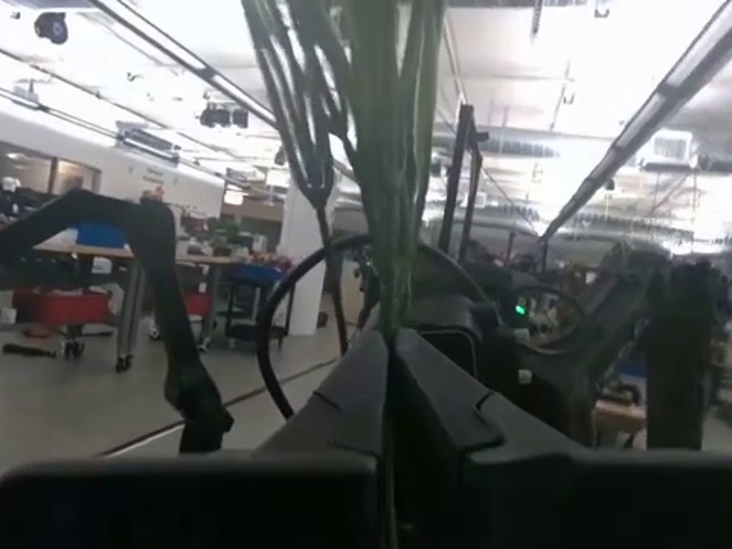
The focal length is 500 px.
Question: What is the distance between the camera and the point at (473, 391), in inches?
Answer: 3.0 in.

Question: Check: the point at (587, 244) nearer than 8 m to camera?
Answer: Yes.

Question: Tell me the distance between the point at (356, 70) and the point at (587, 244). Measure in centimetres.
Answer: 531.7 cm.

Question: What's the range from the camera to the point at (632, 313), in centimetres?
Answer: 36.3 cm.

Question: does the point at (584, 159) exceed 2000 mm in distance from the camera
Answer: Yes.

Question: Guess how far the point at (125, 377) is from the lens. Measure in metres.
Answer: 3.564 m.

